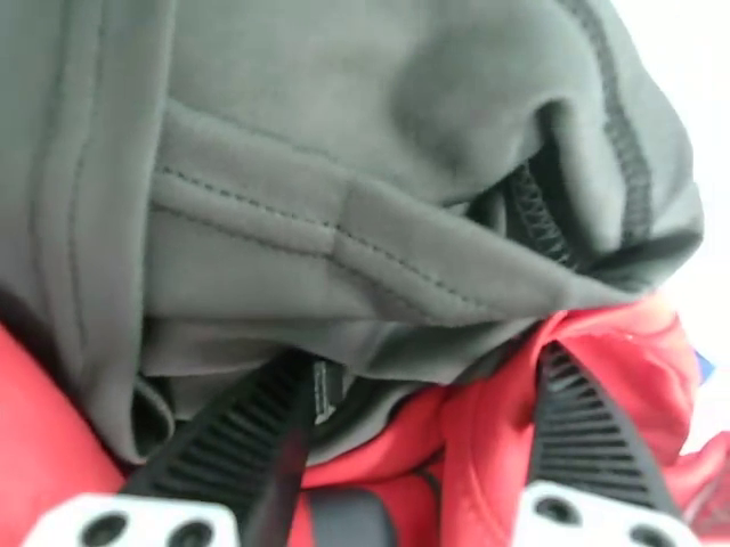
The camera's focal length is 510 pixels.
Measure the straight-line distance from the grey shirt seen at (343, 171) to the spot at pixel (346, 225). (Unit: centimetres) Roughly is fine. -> Looks like 1 centimetre.
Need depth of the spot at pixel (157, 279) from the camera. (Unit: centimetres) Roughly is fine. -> It's about 10 centimetres away.
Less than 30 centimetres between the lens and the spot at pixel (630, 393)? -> yes
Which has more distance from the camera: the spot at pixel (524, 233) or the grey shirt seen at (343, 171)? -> The spot at pixel (524, 233) sits farther back.
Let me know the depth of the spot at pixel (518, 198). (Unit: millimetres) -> The spot at pixel (518, 198) sits about 110 millimetres away.
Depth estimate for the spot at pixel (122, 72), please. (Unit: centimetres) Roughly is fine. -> Somewhere near 8 centimetres.
